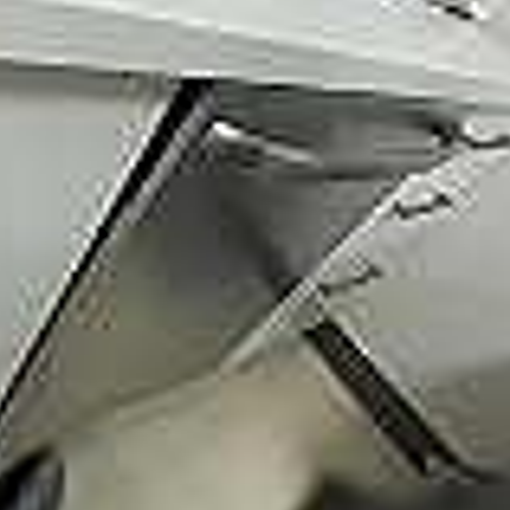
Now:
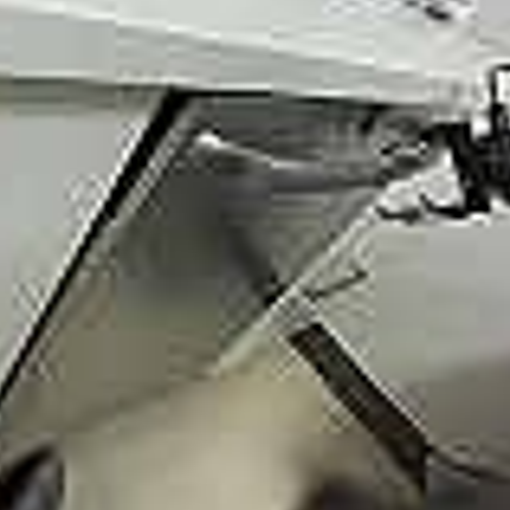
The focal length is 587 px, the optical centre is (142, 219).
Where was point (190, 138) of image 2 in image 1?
[203, 131]
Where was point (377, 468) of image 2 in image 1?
[389, 463]
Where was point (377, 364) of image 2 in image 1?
[390, 361]
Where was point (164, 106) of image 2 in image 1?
[177, 100]
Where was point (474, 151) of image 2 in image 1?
moved
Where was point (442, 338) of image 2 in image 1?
[456, 337]
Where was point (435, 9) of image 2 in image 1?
[460, 9]
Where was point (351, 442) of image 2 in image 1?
[364, 437]
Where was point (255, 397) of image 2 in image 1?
[266, 391]
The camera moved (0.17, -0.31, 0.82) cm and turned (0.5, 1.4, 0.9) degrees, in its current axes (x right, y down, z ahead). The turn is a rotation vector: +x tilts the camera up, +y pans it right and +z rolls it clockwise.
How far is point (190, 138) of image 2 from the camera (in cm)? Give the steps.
Match in image 1: (203, 131)
Lens distortion: small
Without the rotation = (203, 131) rotated by (-0.5, -1.4, -0.9) degrees = (187, 136)
Shift in x = 187 − 190 = -3 px, too small to triangulate
Depth by eye ≈ 46.1 cm
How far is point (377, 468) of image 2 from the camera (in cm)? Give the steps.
Match in image 1: (389, 463)
Lens distortion: small
Without the rotation = (389, 463) rotated by (-0.5, -1.4, -0.9) degrees = (377, 463)
Shift in y = 463 − 468 = -5 px, too small to triangulate
Depth by eye ≈ 144.5 cm
